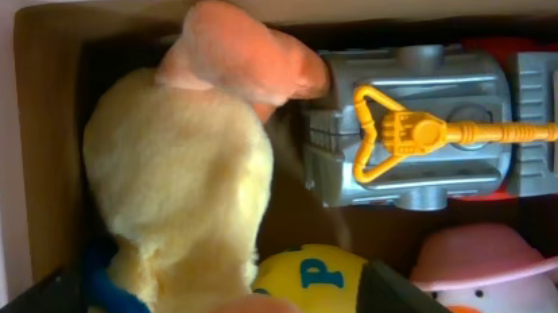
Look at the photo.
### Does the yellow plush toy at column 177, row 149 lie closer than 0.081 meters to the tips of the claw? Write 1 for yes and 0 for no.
1

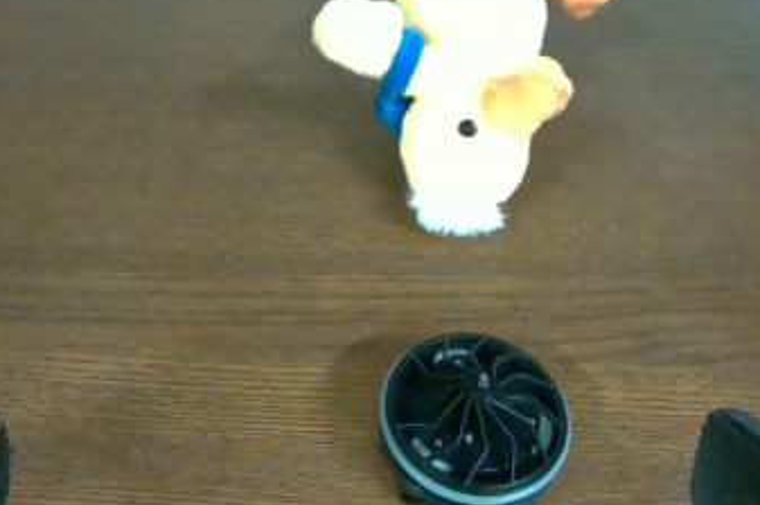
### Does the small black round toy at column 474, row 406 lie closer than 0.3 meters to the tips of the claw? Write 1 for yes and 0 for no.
1

